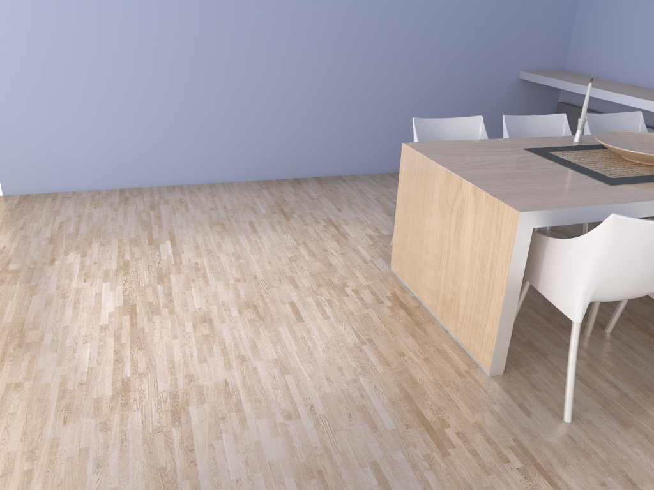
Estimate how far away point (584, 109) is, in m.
2.958
